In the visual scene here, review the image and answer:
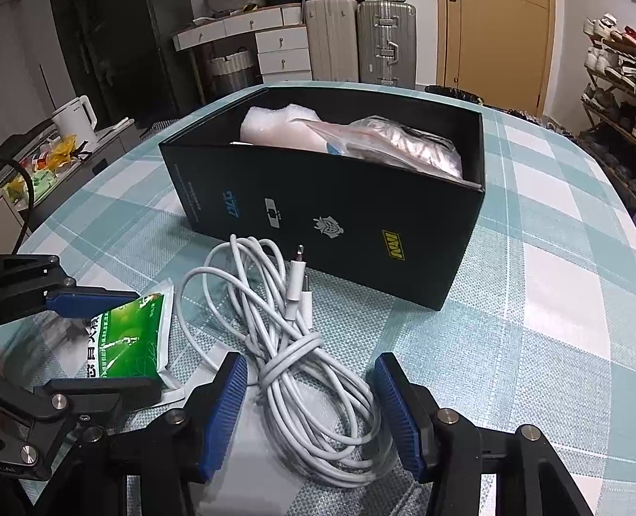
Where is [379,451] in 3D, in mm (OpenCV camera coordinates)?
(25, 77, 98)

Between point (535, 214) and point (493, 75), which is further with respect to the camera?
point (493, 75)

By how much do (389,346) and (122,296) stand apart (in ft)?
0.486

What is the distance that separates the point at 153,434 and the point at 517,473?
97 millimetres

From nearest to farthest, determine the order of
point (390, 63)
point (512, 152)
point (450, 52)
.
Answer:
point (512, 152)
point (390, 63)
point (450, 52)

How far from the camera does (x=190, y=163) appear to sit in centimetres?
15.4

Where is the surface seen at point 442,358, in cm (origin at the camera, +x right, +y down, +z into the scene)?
(6.0, 4.7, 12.7)

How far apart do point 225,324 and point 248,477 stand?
7.5 centimetres

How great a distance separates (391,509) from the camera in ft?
0.266

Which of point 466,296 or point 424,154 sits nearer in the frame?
point 424,154

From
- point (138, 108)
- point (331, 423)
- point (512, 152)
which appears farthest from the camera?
point (138, 108)

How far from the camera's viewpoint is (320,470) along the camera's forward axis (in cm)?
9.0

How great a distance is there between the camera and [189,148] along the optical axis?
0.145 metres

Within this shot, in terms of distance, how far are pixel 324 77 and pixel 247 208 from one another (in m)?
1.889

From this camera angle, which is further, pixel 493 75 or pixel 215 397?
pixel 493 75

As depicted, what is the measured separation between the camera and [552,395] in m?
0.102

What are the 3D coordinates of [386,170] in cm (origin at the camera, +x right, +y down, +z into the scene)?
(2.6, -3.3, 10.7)

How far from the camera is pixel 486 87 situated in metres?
1.757

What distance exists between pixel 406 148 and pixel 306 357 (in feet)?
0.332

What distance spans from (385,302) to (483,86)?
2473mm

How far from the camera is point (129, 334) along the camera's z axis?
0.129 metres

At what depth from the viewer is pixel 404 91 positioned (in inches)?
18.07

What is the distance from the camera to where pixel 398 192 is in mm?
111
